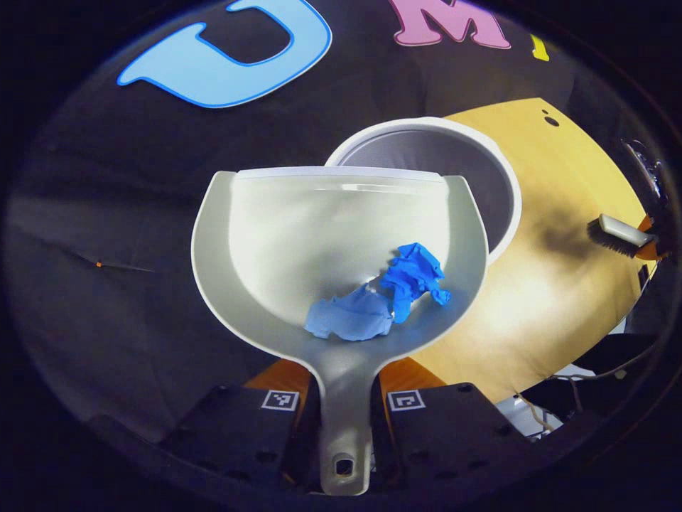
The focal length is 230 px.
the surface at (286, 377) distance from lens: 9.6 centimetres
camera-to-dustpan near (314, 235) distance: 15.0 centimetres
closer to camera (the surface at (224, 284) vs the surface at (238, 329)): the surface at (238, 329)
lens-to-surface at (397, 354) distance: 10.6 centimetres
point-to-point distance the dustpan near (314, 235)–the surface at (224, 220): 6.8 centimetres
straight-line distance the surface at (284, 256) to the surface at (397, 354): 9.8 centimetres
